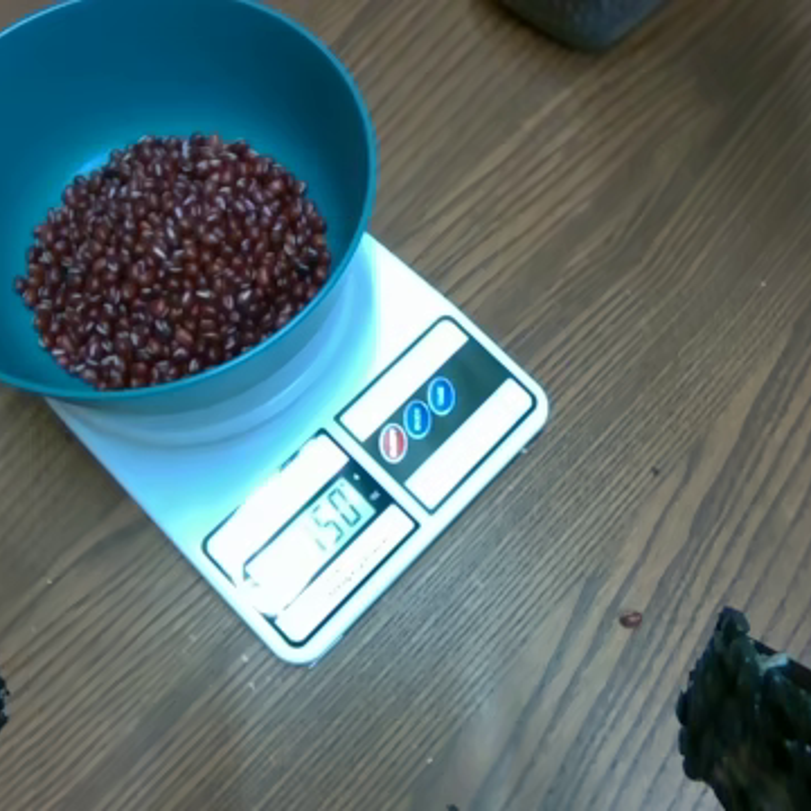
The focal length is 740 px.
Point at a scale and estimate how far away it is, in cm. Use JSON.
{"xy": [300, 483], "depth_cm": 29.3}
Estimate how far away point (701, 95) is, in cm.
38.0
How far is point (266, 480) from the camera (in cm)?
29.2
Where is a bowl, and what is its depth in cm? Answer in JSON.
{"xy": [111, 70], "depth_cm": 29.7}
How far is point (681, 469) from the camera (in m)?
0.31
